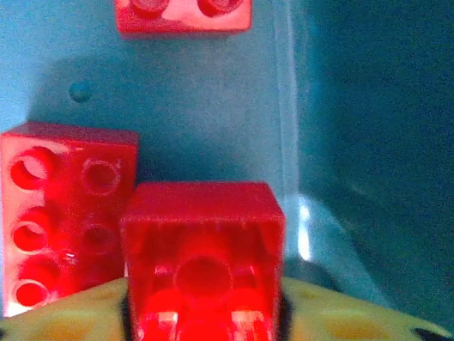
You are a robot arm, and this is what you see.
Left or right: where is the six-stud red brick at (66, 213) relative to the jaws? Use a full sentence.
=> The six-stud red brick at (66, 213) is positioned to the gripper's left.
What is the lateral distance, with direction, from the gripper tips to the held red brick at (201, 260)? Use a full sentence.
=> I need to move sideways to line up with the held red brick at (201, 260), and the move is 0.1 cm left.
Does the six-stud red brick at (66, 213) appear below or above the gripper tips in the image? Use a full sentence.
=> The six-stud red brick at (66, 213) appears above the gripper tips in the image.
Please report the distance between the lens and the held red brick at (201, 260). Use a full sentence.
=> The photo places the held red brick at (201, 260) at a depth of 6.9 cm.
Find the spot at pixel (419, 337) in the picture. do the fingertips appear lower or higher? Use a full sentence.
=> The fingertips are higher in the picture.
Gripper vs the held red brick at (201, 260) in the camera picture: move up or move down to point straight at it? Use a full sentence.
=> Seen from the hand camera, aiming at the held red brick at (201, 260) calls for a shift up.
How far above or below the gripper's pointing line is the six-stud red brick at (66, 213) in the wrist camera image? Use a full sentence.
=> The up/down move of the end effector in its own frame that lines it up with the six-stud red brick at (66, 213) is 2.5 cm up.
